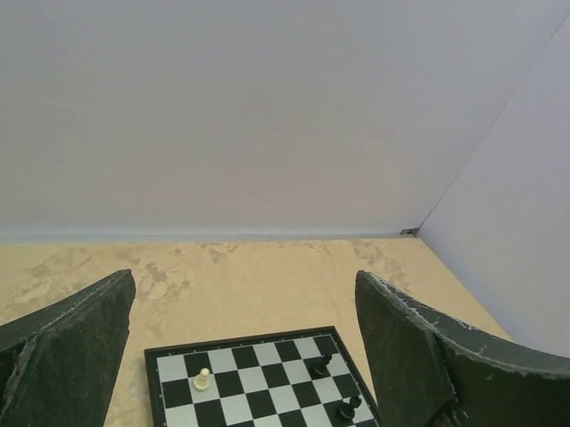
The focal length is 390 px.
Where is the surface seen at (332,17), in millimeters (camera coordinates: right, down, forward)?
(71, -302, 597)

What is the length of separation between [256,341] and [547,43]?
32.62 inches

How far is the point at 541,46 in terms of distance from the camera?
2.661 feet

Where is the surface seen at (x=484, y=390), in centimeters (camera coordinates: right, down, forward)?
(3.3, 2.9, 6.4)

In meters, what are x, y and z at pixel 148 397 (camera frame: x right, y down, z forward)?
(-0.176, 0.235, 0.479)

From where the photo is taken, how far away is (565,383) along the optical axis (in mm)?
48

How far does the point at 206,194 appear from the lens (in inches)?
28.41

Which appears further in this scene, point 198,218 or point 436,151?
point 436,151

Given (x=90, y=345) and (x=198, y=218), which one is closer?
(x=90, y=345)

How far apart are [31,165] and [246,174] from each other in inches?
13.90

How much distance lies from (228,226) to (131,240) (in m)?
0.198

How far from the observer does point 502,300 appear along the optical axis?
2.891ft

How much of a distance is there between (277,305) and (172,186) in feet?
0.928

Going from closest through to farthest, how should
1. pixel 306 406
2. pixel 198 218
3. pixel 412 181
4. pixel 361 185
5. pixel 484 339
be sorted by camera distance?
1. pixel 484 339
2. pixel 306 406
3. pixel 198 218
4. pixel 361 185
5. pixel 412 181

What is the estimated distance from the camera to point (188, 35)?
1.747ft

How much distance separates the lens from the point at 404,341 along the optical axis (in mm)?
99

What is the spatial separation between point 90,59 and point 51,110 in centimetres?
9.4

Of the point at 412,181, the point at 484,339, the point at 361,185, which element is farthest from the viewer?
the point at 412,181

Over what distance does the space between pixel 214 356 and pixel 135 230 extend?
302 millimetres

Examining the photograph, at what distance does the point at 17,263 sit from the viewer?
0.568m

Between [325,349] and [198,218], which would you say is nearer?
[325,349]

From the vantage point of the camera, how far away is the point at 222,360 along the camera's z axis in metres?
0.536

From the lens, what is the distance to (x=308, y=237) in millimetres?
880
